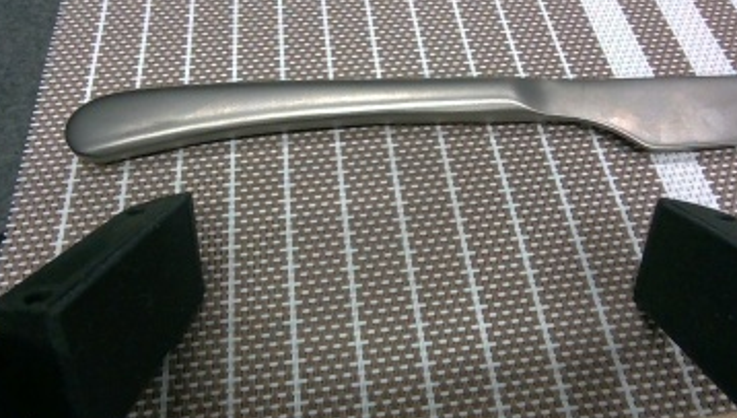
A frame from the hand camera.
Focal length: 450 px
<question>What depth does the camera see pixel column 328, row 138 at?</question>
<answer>11.1 centimeters</answer>
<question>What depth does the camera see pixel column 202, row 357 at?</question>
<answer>9.0 centimeters</answer>
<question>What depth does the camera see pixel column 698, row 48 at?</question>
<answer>12.2 centimeters</answer>
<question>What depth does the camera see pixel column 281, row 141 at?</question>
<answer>11.1 centimeters</answer>
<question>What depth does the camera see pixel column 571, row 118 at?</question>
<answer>10.8 centimeters</answer>
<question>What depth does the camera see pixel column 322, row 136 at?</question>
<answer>11.1 centimeters</answer>
